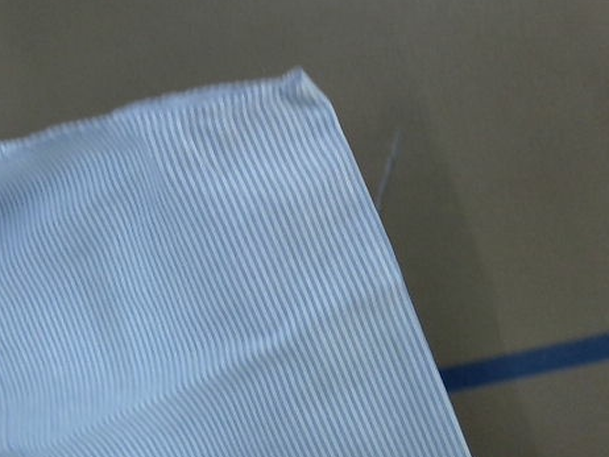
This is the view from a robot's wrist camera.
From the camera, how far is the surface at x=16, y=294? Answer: 23.8 cm
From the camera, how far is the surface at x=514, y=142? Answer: 21.7 cm
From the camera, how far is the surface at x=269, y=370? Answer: 22.2 cm
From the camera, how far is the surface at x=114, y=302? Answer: 23.3 cm
